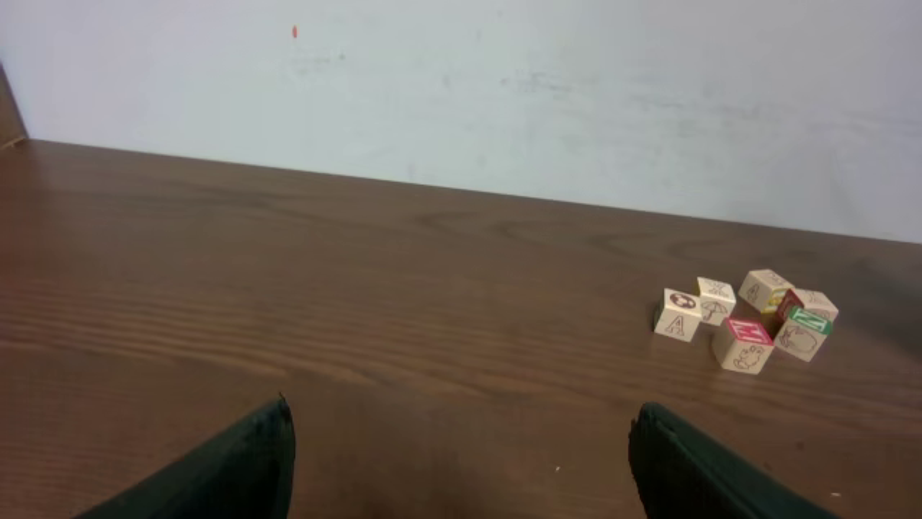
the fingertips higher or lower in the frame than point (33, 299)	lower
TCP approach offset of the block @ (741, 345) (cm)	22.2
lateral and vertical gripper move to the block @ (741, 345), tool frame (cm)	right by 21.3, down by 14.4
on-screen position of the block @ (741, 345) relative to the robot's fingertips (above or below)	above
